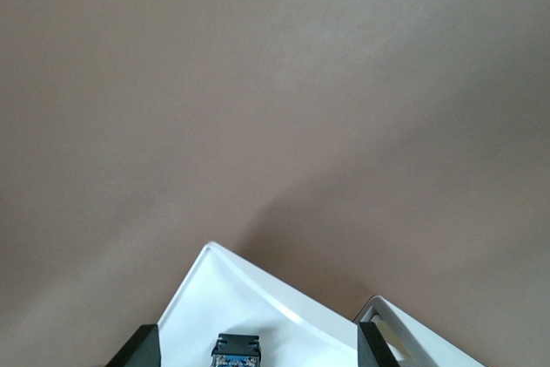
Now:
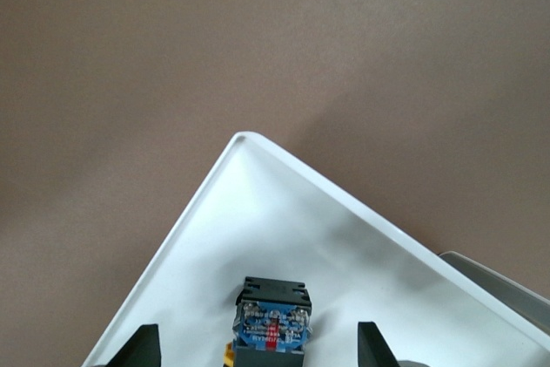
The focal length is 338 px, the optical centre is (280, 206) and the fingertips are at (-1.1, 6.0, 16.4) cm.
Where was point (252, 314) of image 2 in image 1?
[221, 363]
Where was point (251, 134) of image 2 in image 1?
[215, 245]
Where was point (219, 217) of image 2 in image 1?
[199, 297]
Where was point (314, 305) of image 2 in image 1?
[264, 353]
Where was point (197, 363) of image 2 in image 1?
out of view
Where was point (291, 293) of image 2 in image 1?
[247, 346]
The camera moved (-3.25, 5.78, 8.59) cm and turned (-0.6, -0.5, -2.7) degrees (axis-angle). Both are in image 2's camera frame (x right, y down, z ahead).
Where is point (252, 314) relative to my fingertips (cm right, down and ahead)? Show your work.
In image 1: (221, 363)
Lens distortion: small
Without the rotation = (221, 363) rotated by (0.6, 0.5, 2.7) degrees = (217, 356)
Disparity in y = 356 − 314 = 42 px
Pixels from centre = 356 − 206 = 150 px
Depth = (focal length × move down − pixels from centre × move ahead) / disparity = (338 × 5.78 − 150 × 8.59) / 42 = (1953.64 − 1288.5) / 42 = 665.14 / 42 = 15.8 cm
Right of the camera = (x − centre x) × depth / focal length = (252 − 280) × 15.8 / 338 = -1.3 cm
Down from the camera = (y − centre y) × depth / focal length = (314 − 206) × 15.8 / 338 = 5.0 cm
From the fingertips = (right, down, depth) − fingertips = (-1.3, 5.0, 15.8) − (-1.1, 6.0, 16.4) = (-0.2, -1.0, -0.6) cm
Between the fingers? yes
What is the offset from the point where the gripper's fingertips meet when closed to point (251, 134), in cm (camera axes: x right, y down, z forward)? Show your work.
In image 1: (215, 245)
Lens distortion: small
Without the rotation = (215, 245) rotated by (0.6, 0.5, 2.7) degrees = (216, 238)
Disparity in y = 238 − 134 = 104 px
Pixels from centre = 238 − 206 = 32 px
Depth = (focal length × move down − pixels from centre × move ahead) / disparity = (338 × 5.78 − 32 × 8.59) / 104 = (1953.64 − 274.88) / 104 = 1678.76 / 104 = 16.1 cm
Right of the camera = (x − centre x) × depth / focal length = (251 − 280) × 16.1 / 338 = -1.4 cm
Down from the camera = (y − centre y) × depth / focal length = (134 − 206) × 16.1 / 338 = -3.4 cm
From the fingertips = (right, down, depth) − fingertips = (-1.4, -3.4, 16.1) − (-1.1, 6.0, 16.4) = (-0.3, -9.4, -0.3) cm
Between the fingers? no
